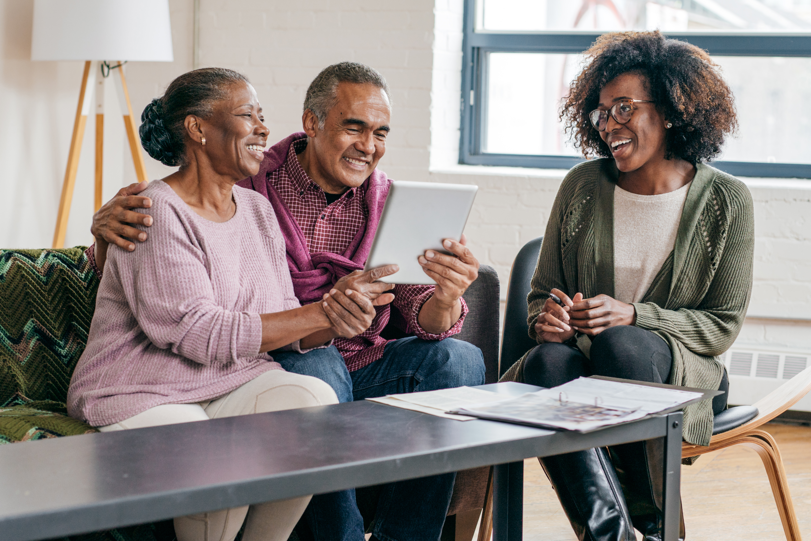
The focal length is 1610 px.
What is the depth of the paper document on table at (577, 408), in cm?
248.8
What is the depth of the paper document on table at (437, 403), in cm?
255.4
